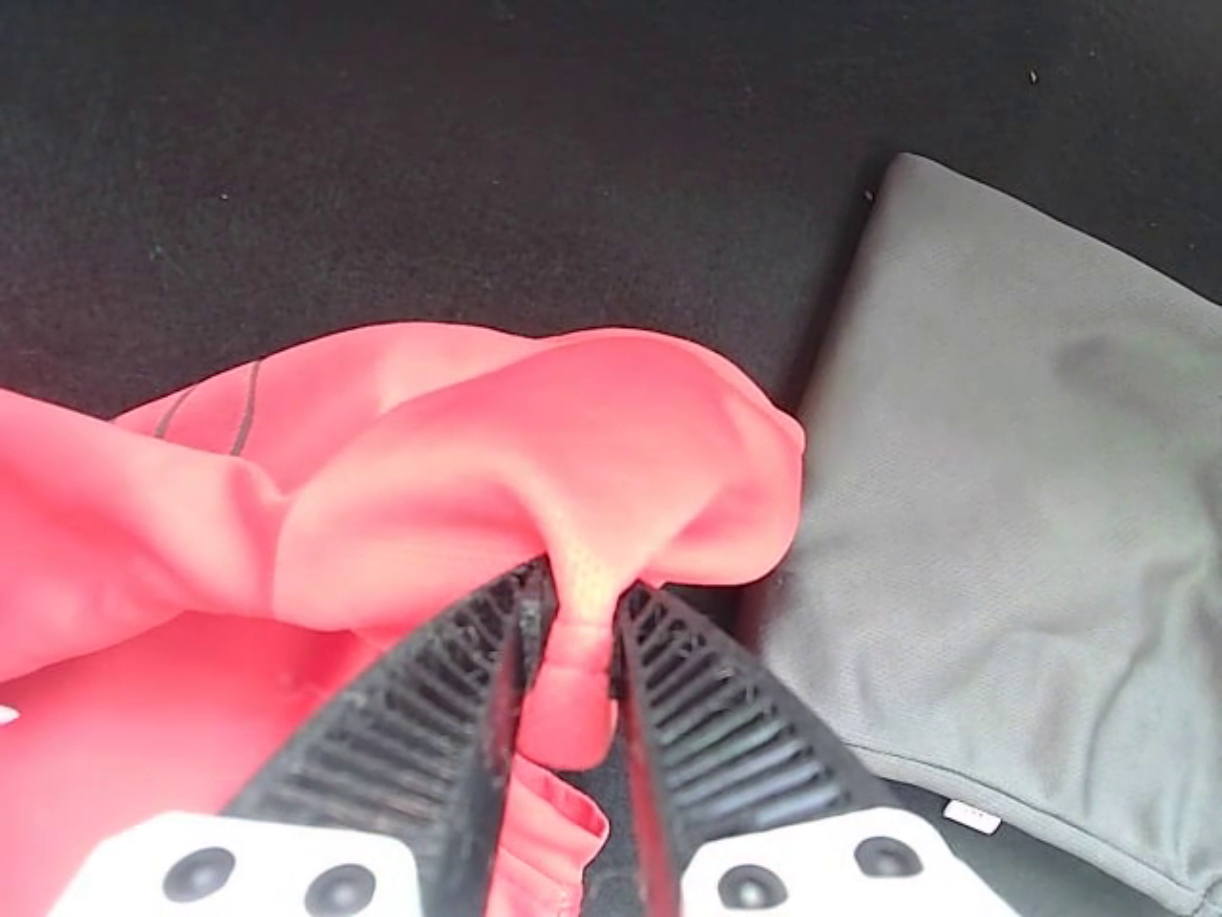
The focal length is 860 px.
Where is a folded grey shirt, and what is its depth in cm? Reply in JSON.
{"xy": [1012, 497], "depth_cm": 22.2}
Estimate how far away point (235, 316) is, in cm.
22.7
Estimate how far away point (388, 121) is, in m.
0.23
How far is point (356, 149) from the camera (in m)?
0.23
